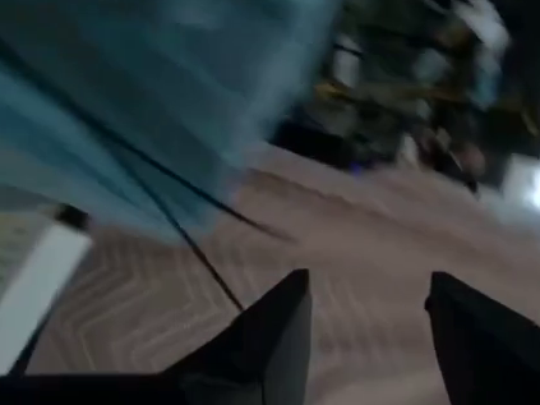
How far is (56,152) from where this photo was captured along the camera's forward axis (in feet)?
0.526

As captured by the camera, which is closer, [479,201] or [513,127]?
[479,201]

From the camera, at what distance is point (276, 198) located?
39.75 inches

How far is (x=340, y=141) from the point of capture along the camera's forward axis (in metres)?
1.964

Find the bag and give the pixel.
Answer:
(67,97)

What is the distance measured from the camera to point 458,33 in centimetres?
235.4

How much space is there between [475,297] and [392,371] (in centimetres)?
90.6

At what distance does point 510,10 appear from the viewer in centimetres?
229.6

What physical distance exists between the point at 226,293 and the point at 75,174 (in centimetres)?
91.0

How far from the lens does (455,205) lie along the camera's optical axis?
913 mm

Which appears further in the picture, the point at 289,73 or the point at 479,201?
the point at 479,201

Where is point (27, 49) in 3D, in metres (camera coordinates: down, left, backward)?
(-0.079, 0.123, -0.233)

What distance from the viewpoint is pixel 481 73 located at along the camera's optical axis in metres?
2.229

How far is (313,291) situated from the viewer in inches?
37.97

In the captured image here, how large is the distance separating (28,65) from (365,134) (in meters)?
2.419

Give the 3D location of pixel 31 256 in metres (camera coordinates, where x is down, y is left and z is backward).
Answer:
(0.046, 0.199, -0.376)

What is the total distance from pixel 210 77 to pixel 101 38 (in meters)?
0.064

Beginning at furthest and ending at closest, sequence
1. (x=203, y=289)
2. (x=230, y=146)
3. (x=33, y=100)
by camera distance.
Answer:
(x=203, y=289), (x=230, y=146), (x=33, y=100)
